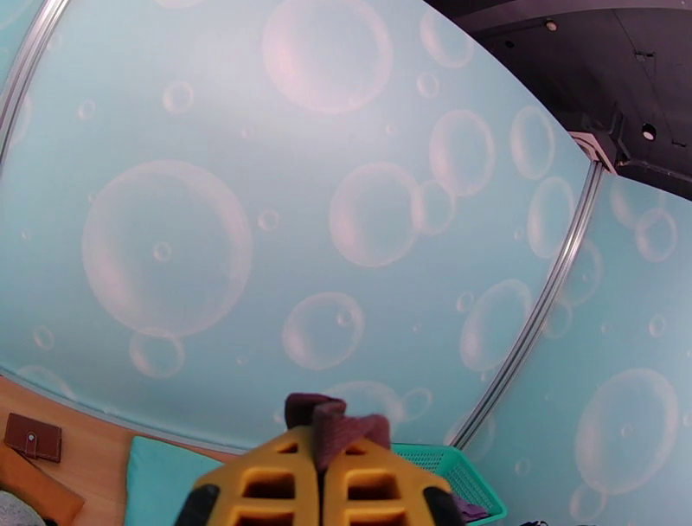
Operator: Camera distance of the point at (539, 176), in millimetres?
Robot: 697 millimetres
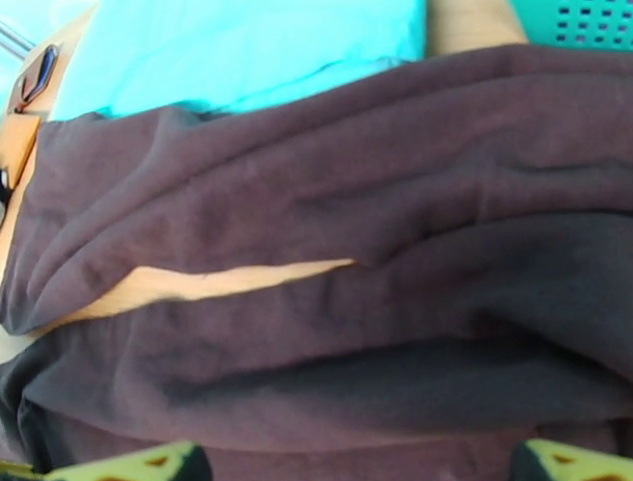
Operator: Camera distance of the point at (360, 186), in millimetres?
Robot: 194 millimetres
